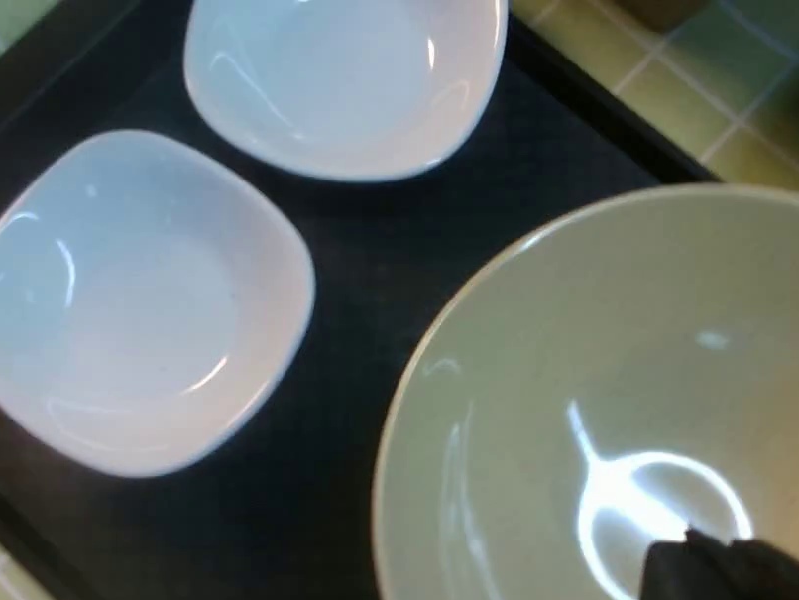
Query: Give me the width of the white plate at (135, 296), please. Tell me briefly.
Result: Around 12.9 cm across.
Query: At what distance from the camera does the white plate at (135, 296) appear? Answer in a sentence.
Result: It's roughly 37.3 cm from the lens.
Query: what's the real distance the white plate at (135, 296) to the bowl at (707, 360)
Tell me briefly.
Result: Roughly 22.6 cm.
